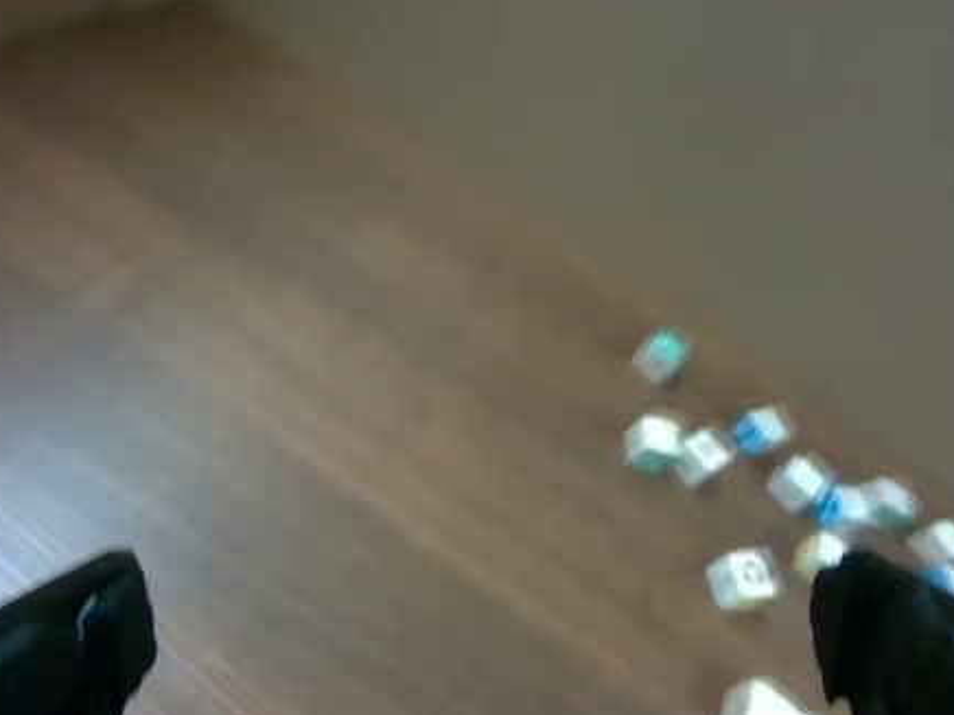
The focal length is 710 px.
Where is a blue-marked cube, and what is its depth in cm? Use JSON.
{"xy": [659, 359], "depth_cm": 62.7}
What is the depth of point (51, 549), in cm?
36.2
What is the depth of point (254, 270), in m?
0.532
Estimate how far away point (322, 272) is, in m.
0.557
